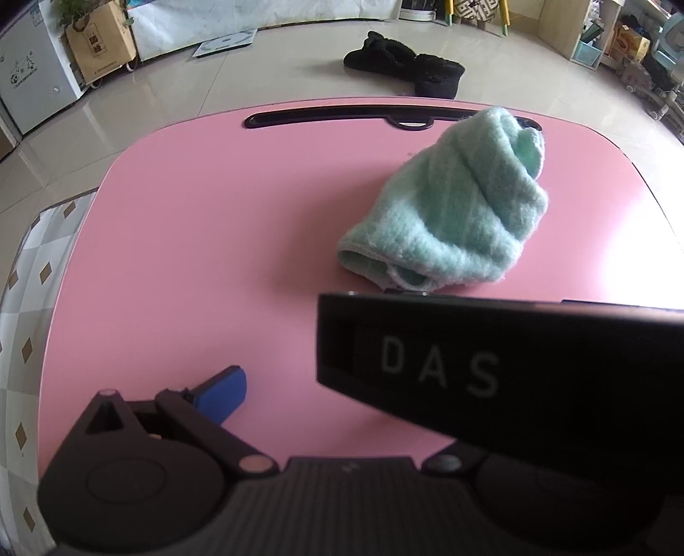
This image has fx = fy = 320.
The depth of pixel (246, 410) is 14.6 centimetres.
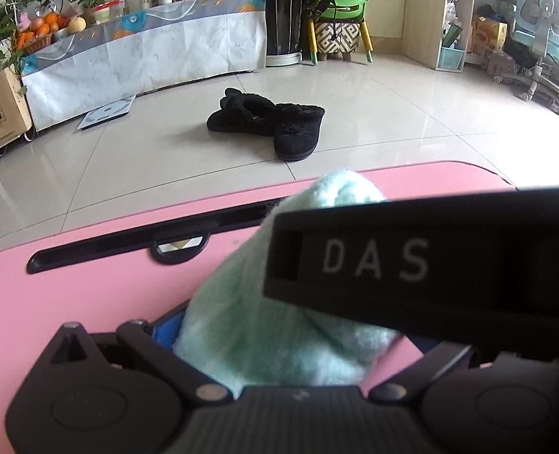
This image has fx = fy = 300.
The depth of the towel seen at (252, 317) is 10.6 centimetres.
